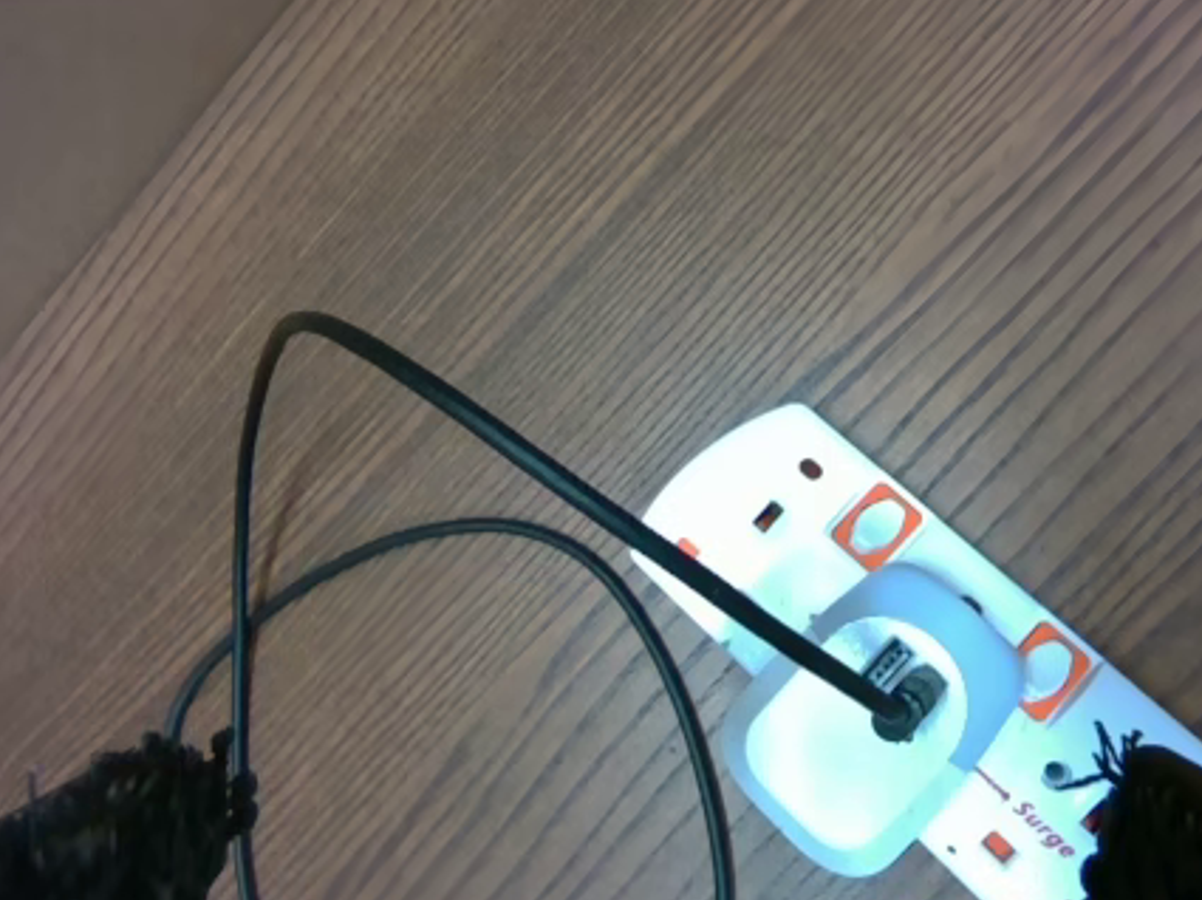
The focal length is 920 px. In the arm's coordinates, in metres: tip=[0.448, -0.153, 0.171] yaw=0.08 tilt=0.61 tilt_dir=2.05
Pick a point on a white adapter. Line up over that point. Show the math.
White adapter: pixel (838, 779)
Going straight down, the gripper lands at: (810, 675)
Error right in the image ≈ 0.005 m
Error up in the image ≈ -0.022 m
Image right, in the arm's axes = (cos(yaw), sin(yaw)) = (cos(0.08), sin(0.08)) = (0.997, 0.080)
Image up, in the arm's axes = (-sin(yaw), cos(yaw)) = (-0.080, 0.997)
Move = error right × image right + error up × image up = 0.005 × (0.997, 0.080) + (-0.022) × (-0.080, 0.997) = (0.007, -0.022) m
New position = tip + move = (0.448, -0.153) + (0.007, -0.022) = (0.455, -0.175) m
Distance to move = √(0.007² + (-0.022)²) = 0.023 m
Lined up before the move (within 0.02 m)? 0.023 ≥ 0.02, so no
